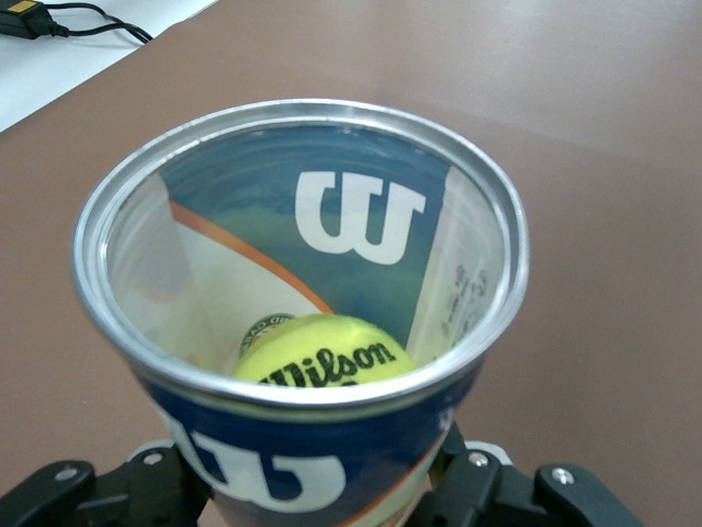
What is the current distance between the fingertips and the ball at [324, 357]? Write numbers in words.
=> four centimetres
